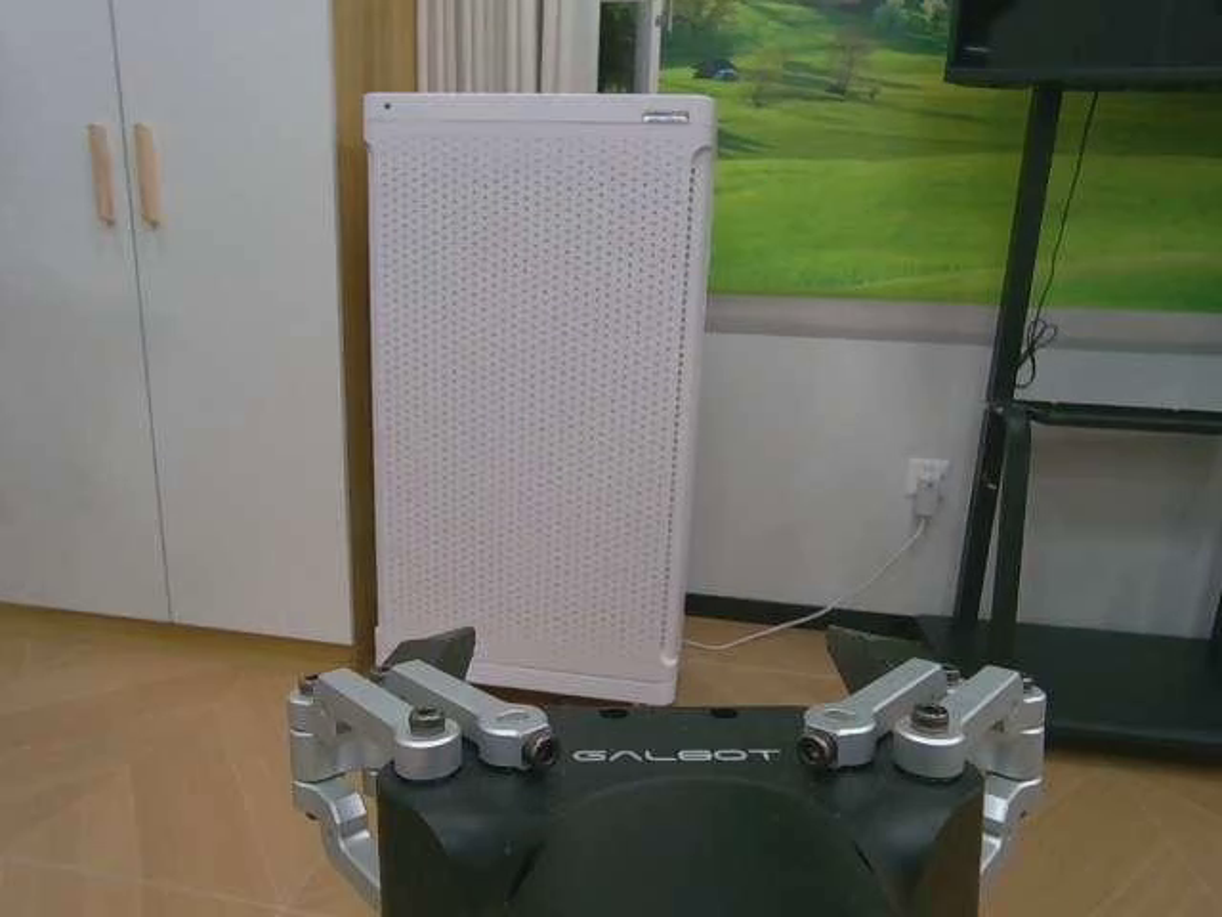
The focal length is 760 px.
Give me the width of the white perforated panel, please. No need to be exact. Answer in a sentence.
I'd put it at 0.55 metres.
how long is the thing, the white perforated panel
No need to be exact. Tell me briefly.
0.98 metres, roughly.
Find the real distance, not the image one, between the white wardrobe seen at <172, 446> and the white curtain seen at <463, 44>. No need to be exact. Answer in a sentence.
I'd say 0.96 metres.
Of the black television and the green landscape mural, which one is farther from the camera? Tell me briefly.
The green landscape mural, I'd say.
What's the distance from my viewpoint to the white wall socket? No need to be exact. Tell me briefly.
Depth: 1.66 metres.
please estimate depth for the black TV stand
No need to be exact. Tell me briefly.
Maybe 1.39 metres.
